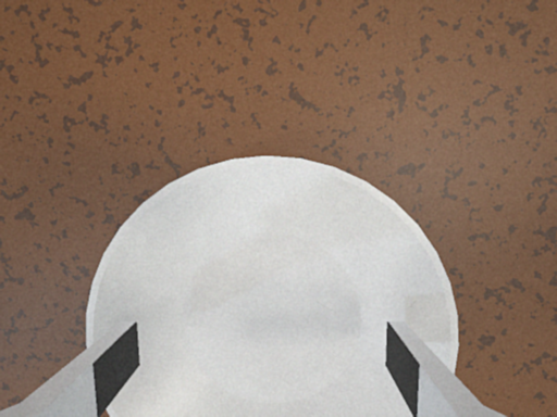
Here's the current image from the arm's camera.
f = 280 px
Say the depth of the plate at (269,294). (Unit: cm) Close to 13.8 cm.
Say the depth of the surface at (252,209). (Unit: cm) Somewhere near 12.7 cm.
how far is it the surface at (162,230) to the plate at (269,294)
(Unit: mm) Just about 59 mm.
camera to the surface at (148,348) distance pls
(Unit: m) Around 0.134 m.
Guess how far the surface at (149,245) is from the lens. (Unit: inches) 4.8 in, roughly.
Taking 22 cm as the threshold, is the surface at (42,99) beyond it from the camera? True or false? false
